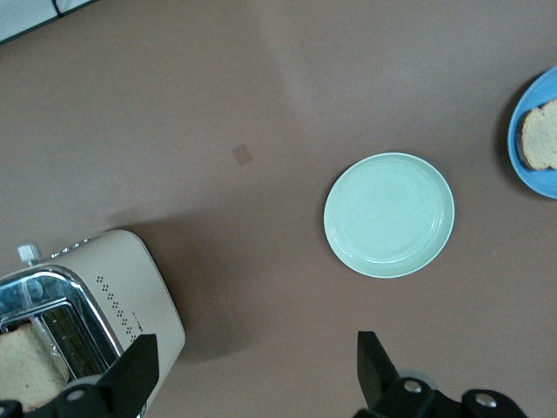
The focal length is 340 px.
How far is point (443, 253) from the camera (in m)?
0.55
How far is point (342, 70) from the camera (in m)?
0.50
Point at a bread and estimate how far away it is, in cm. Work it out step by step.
Pixel: (538, 132)
Edges: (537, 108), (537, 169)
Span in pixels = 169 - 108 = 61 px
Real span ≈ 8.7 cm
Depth = focal length × real span / span in pixels = 340 × 8.7 / 61 = 48.5 cm
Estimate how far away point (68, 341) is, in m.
0.43
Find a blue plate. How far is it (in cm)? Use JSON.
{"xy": [542, 91], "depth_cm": 48.0}
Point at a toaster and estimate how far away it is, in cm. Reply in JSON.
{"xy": [96, 295], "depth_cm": 42.0}
